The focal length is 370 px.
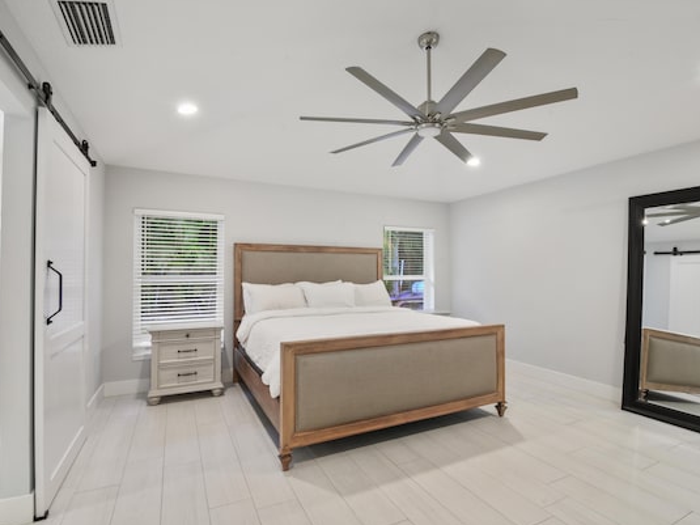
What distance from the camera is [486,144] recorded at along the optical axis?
334 centimetres

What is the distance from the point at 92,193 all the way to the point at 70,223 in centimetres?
104

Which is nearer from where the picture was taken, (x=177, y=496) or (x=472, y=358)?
(x=177, y=496)

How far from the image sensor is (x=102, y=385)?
3.72 meters

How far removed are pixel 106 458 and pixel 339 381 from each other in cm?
163

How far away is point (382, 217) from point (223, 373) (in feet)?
9.69

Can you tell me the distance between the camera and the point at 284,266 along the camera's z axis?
4.60 meters

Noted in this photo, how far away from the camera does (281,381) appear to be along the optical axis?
240 cm

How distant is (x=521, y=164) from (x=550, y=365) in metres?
2.33

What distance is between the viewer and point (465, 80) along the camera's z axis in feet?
5.43

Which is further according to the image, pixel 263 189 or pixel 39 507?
pixel 263 189

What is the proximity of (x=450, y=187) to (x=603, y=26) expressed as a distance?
10.4 feet

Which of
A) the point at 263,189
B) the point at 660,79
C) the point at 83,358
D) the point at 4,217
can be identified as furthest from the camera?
the point at 263,189

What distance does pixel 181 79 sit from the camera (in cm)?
220

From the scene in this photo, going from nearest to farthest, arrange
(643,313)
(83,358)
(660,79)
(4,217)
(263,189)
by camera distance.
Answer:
(4,217) < (660,79) < (83,358) < (643,313) < (263,189)

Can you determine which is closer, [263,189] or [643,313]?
[643,313]

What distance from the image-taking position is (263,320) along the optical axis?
3.50 m

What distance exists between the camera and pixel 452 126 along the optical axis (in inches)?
79.8

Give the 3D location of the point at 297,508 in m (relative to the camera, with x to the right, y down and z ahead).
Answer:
(-0.28, 1.31, 1.97)

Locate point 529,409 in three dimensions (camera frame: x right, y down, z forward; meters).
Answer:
(1.64, 1.34, 3.35)

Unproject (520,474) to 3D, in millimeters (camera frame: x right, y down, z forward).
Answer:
(1056, 1314, 2261)

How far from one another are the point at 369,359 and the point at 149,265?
2831mm

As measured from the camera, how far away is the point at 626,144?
3.24m
